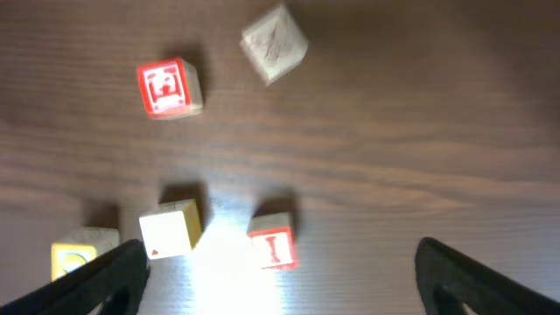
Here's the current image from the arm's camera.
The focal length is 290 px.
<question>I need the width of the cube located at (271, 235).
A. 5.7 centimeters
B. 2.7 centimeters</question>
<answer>B. 2.7 centimeters</answer>
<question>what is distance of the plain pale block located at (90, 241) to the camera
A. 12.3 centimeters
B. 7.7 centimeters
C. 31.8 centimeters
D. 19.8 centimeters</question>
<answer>D. 19.8 centimeters</answer>
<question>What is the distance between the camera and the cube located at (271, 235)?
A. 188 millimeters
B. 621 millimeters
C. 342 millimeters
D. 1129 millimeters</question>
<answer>A. 188 millimeters</answer>
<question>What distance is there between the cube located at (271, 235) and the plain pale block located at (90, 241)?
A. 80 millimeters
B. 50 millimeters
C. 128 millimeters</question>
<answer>C. 128 millimeters</answer>
